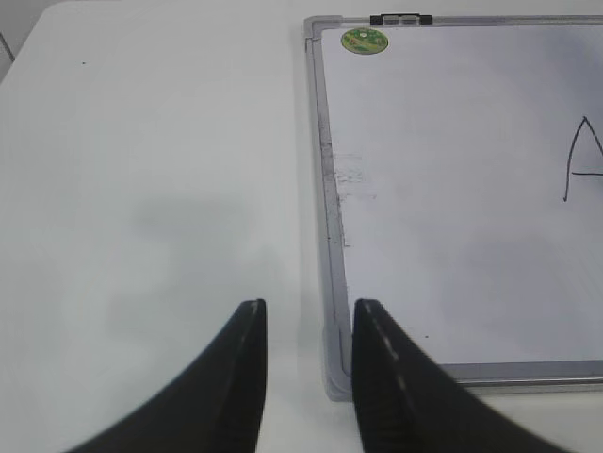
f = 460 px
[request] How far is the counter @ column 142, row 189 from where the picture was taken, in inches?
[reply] 16.2 inches
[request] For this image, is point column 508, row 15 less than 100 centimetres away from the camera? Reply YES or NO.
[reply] YES
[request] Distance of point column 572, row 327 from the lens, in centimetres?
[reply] 33.2 centimetres
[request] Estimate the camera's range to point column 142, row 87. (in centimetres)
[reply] 50.0 centimetres
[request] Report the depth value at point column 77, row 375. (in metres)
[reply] 0.312 metres
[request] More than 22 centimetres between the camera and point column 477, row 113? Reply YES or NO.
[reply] YES
